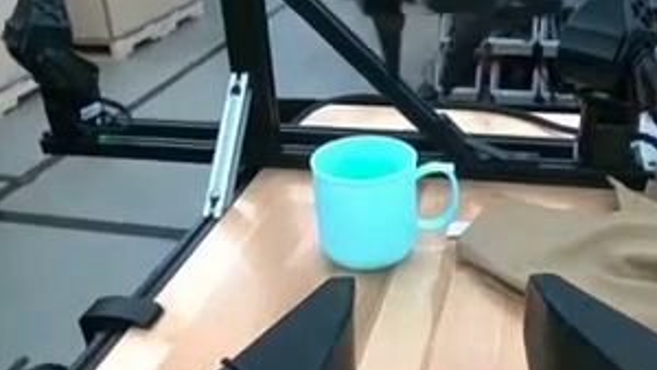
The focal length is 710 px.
**Question:** please estimate depth for the point at column 9, row 132
a: 202.9 cm
b: 530.5 cm
c: 857.9 cm
d: 328.1 cm
**Answer:** d

**Question:** Guess how far the point at column 331, row 252 is from the lens.
a: 19.4 cm
b: 33.9 cm
c: 103.0 cm
d: 59.1 cm
**Answer:** d

**Question:** Work out how far the point at column 531, row 237 is from the camera's viewpoint.
a: 59.2 cm
b: 33.9 cm
c: 181.0 cm
d: 103.5 cm
**Answer:** a

